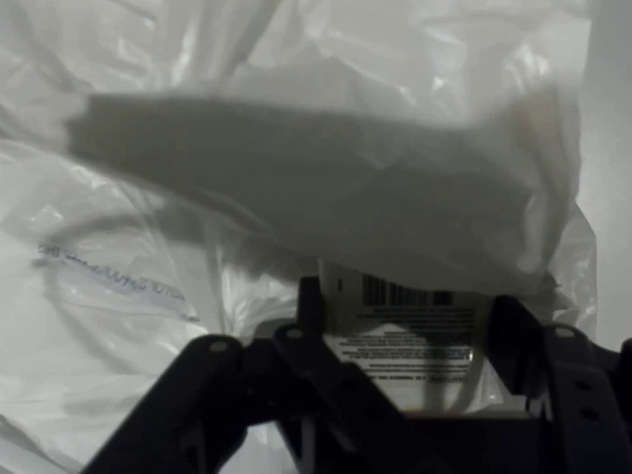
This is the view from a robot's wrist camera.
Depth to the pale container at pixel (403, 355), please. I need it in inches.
6 inches

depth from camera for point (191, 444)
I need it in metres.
0.09 metres

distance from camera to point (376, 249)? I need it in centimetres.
15 centimetres

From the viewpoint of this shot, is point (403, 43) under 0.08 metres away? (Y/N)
N

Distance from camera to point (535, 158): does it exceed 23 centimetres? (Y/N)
N

